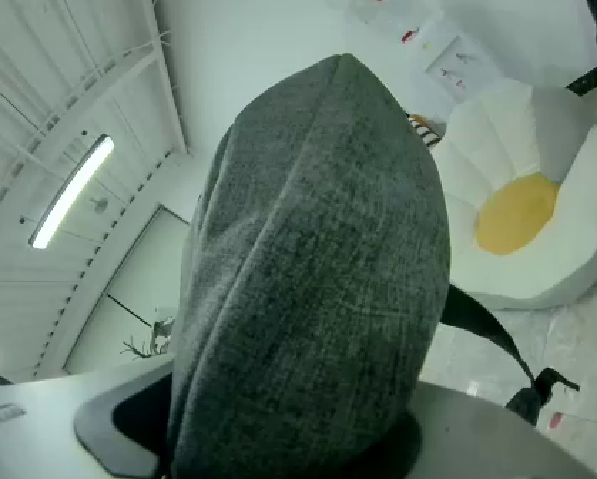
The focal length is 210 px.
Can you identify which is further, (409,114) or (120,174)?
(120,174)

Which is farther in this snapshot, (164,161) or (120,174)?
(164,161)

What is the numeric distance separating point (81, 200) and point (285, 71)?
7.903 feet

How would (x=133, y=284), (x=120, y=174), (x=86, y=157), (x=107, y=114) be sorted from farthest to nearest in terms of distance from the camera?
(x=133, y=284) > (x=120, y=174) > (x=107, y=114) > (x=86, y=157)

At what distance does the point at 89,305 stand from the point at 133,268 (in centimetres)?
89.8

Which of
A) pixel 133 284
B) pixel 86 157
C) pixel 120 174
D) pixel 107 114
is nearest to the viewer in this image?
pixel 86 157

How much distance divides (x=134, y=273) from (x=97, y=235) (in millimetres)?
808

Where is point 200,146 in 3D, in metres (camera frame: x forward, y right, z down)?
(2.888, -1.447, -1.462)

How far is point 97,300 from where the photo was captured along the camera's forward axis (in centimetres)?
221.5

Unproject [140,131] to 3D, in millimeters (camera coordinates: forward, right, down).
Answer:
(1977, -1835, -1357)

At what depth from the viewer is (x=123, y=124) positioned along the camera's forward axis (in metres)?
1.632

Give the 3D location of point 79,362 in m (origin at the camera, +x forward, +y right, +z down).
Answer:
(2.002, -3.509, 2.057)

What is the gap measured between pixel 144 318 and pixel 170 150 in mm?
2726

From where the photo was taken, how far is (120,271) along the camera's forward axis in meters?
2.548

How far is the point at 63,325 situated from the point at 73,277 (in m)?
0.859

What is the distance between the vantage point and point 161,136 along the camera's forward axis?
8.040 ft

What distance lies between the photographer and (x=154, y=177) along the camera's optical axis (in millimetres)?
2864

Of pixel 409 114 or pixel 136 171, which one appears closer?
pixel 409 114

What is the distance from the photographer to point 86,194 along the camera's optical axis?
1.603m

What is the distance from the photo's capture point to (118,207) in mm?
2357

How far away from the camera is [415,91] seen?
3.595 ft

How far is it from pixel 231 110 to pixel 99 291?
3077 millimetres

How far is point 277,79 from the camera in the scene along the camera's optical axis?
148.2 centimetres
